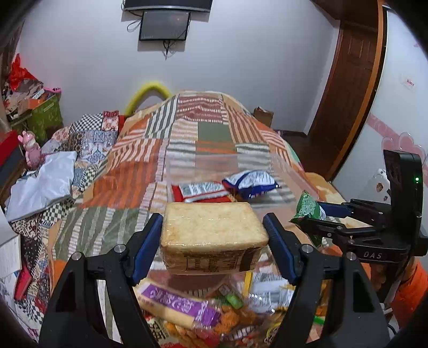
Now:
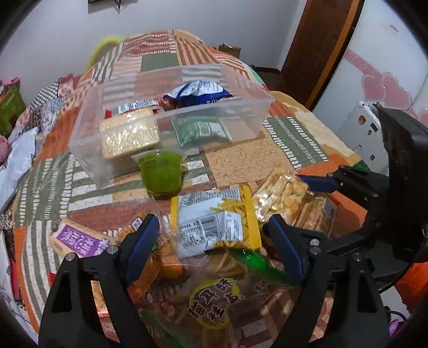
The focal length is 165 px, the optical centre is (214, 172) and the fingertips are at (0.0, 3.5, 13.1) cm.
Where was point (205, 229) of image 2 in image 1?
[271, 297]
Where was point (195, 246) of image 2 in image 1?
[262, 307]
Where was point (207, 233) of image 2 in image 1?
[272, 300]
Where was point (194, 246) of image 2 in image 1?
[261, 306]
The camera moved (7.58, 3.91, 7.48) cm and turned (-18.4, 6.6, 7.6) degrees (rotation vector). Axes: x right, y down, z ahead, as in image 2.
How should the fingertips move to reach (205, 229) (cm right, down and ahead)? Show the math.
Match in image 1: (271, 297)
Lens distortion: too large to triangulate
Estimated depth ~ 12.2 cm
Right of the camera ~ -0.7 cm
Down from the camera ~ 4.4 cm
From the fingertips = (right, down, depth) - fingertips = (-0.7, 4.4, 12.2) - (0.0, 3.5, 13.1) = (-0.7, 0.9, -0.9) cm
If I closed now, would that point be between the fingertips? yes
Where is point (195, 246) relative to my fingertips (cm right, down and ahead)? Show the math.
Match in image 1: (262, 307)
Lens distortion: too large to triangulate
Estimated depth ~ 11.9 cm
Right of the camera ~ -1.5 cm
Down from the camera ~ 5.8 cm
From the fingertips = (right, down, depth) - fingertips = (-1.5, 5.8, 11.9) - (0.0, 3.5, 13.1) = (-1.5, 2.3, -1.2) cm
If I closed now, would that point be between the fingertips? no
